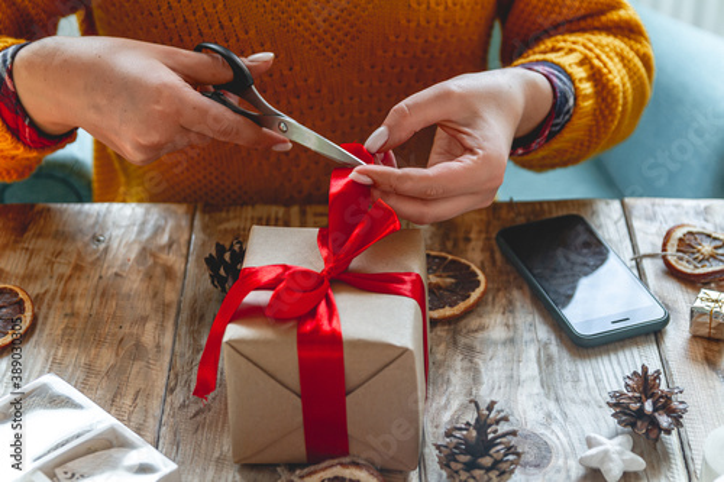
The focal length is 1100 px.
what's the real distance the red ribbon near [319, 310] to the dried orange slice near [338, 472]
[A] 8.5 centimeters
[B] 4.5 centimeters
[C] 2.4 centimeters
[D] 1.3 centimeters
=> A
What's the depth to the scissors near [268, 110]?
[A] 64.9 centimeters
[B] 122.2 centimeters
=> A
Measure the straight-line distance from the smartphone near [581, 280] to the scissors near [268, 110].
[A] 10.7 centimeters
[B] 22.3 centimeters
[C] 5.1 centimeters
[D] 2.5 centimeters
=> B
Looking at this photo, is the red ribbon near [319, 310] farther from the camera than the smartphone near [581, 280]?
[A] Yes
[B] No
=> B
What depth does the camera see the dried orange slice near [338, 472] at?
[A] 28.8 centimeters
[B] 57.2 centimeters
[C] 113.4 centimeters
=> B
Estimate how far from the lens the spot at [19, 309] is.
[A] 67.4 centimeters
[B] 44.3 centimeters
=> A
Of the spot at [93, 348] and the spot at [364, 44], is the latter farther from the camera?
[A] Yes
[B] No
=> A
